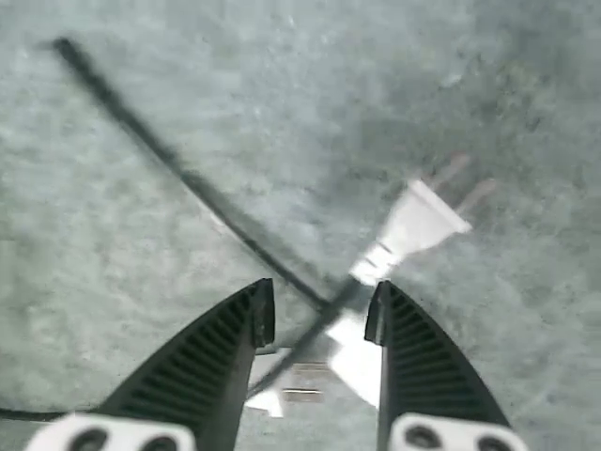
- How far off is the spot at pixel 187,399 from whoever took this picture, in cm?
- about 8.4 centimeters
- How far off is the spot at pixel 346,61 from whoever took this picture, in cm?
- about 13.2 centimeters
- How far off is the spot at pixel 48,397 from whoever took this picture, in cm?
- about 18.4 centimeters
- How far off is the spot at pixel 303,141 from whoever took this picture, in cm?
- about 14.1 centimeters
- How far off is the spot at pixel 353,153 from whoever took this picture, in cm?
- about 14.2 centimeters
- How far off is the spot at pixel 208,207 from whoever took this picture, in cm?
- about 15.0 centimeters
